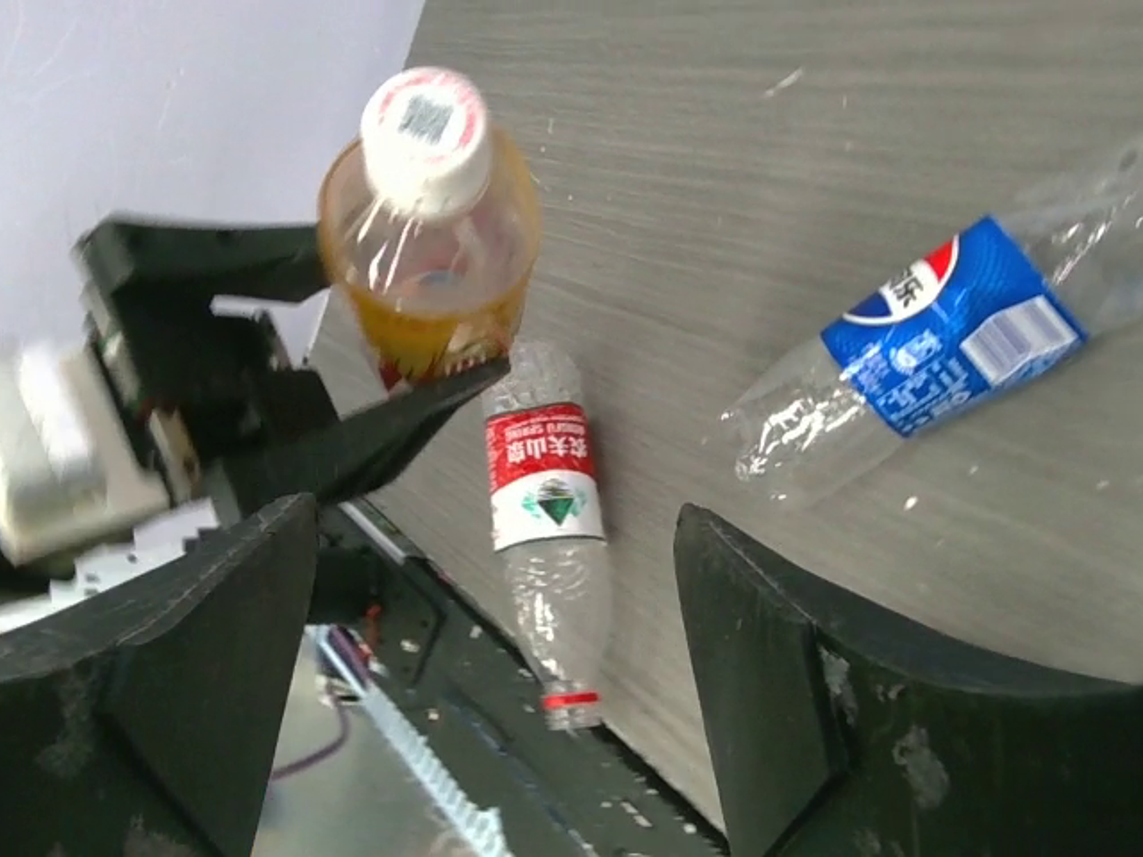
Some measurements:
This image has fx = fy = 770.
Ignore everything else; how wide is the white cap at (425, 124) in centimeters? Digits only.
2.9
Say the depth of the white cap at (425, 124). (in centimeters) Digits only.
17.8
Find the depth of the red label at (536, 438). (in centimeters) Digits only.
45.4
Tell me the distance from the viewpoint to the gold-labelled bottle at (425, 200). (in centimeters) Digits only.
18.4
